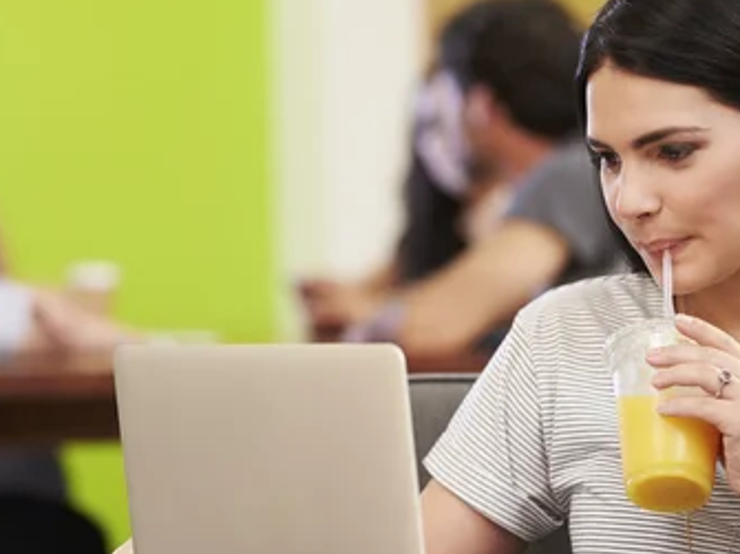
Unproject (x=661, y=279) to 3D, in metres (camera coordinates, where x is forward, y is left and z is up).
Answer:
(2.76, -0.24, 0.00)

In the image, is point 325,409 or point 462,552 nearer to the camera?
point 325,409

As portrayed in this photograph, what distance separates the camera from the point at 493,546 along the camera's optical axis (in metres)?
2.95

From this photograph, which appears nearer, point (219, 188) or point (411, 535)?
point (411, 535)

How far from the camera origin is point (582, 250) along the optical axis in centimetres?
550

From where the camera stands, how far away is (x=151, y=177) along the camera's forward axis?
8.50 m

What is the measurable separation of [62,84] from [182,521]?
5886 mm

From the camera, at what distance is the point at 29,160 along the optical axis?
8.37 meters

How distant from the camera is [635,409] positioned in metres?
2.54

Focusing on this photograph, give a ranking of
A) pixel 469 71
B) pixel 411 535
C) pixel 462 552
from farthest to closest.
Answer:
pixel 469 71, pixel 462 552, pixel 411 535

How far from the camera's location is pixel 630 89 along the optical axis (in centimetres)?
274

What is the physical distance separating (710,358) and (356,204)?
6.28 meters

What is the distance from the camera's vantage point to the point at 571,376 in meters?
2.96

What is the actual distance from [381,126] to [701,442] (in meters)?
6.29

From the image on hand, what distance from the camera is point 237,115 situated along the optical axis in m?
8.63

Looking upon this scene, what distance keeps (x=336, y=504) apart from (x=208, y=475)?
0.16 meters

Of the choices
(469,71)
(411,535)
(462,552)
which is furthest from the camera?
(469,71)

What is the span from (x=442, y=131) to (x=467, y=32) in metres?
0.32

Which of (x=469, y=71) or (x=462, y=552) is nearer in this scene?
(x=462, y=552)

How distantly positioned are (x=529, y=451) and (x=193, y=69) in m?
5.69

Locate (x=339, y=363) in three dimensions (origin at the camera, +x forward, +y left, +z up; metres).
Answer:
(2.38, 0.02, -0.06)

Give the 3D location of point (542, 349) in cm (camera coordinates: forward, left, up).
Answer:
(300, -16, -7)

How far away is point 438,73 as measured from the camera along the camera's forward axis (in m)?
6.37
